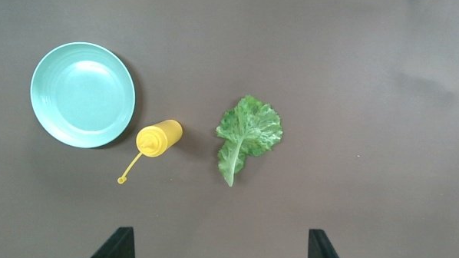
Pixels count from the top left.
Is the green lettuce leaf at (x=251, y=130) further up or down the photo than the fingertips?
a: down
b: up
b: up
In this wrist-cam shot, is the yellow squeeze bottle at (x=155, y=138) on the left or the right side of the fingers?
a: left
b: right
a: left
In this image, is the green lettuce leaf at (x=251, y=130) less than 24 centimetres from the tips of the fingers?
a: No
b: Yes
a: No
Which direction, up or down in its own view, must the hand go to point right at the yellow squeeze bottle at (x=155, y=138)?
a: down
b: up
b: up
